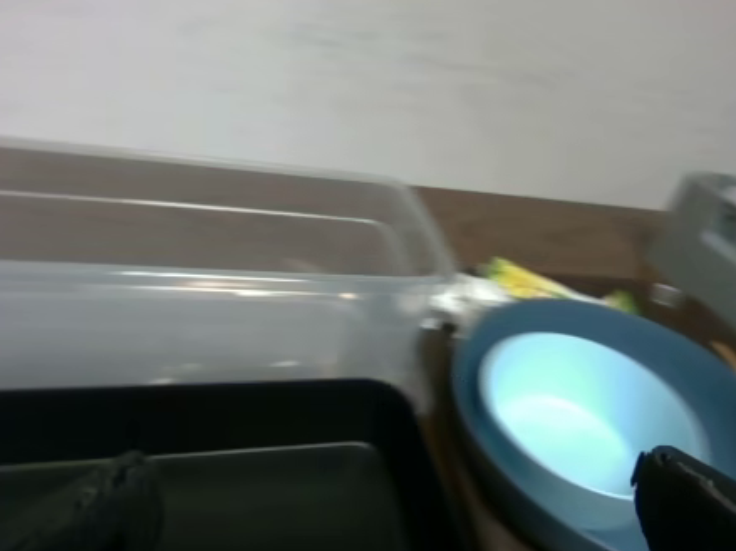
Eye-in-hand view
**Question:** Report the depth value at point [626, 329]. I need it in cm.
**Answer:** 36.9 centimetres

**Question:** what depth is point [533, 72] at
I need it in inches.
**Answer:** 23.6 inches

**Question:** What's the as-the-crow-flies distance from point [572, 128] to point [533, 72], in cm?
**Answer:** 8.9 centimetres

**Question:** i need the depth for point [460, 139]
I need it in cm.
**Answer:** 62.4 centimetres

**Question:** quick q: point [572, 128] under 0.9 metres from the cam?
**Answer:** yes

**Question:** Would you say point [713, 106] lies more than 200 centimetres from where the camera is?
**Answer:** no

